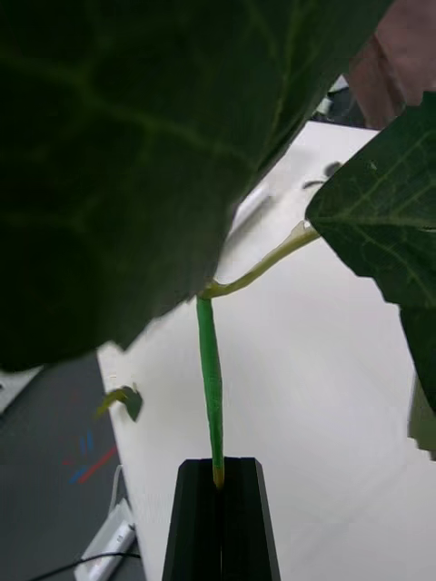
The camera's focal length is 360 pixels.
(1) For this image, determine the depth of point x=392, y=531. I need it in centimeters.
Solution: 32.8 cm
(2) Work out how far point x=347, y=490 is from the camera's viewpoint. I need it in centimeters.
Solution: 37.0 cm
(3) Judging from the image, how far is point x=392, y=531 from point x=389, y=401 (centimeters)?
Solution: 12.2 cm
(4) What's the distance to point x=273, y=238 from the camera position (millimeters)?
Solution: 661 mm
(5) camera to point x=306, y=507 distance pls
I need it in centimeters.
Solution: 38.6 cm
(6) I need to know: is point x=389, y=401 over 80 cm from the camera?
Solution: No
